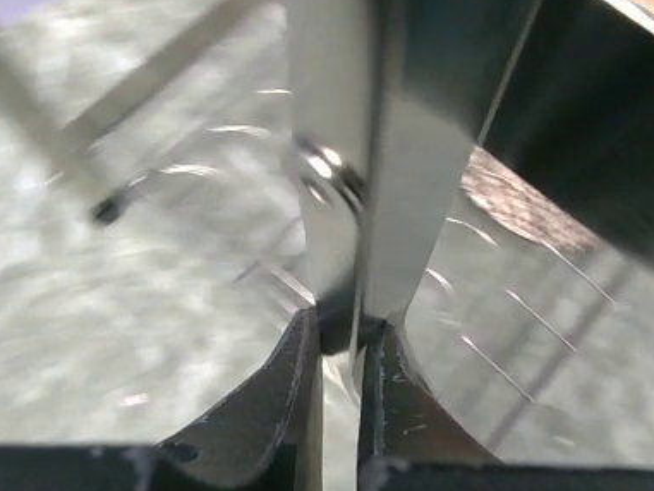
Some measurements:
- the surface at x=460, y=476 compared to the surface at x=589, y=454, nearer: surface at x=460, y=476
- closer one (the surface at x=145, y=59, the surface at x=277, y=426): surface at x=277, y=426
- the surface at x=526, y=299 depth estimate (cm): 41.9
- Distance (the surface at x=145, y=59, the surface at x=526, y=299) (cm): 30.4
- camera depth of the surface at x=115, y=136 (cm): 45.5
